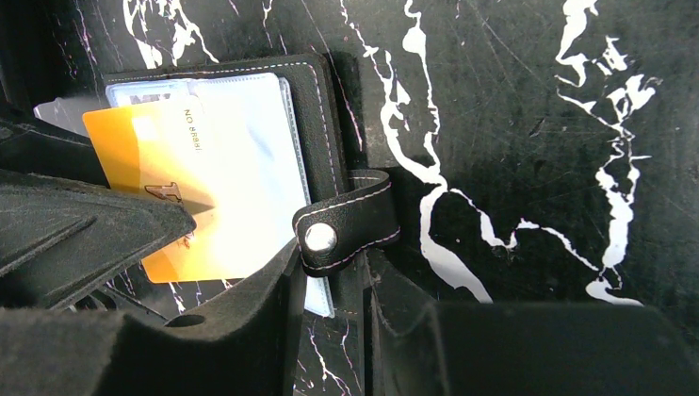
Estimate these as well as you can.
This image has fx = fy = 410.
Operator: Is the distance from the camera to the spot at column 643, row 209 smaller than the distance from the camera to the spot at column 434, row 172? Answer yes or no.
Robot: Yes
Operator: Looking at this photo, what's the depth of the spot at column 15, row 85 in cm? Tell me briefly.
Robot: Maybe 23.9 centimetres.
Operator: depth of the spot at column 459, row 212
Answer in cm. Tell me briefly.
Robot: About 12.3 centimetres.
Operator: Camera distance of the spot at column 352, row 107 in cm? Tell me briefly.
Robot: Around 13.2 centimetres.
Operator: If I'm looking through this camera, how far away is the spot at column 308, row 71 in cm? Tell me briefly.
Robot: 12.7 centimetres.
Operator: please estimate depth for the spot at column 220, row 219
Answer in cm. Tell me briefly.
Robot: Approximately 17.8 centimetres.
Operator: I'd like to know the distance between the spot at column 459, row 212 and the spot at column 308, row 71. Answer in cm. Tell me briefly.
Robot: approx 6.4 centimetres
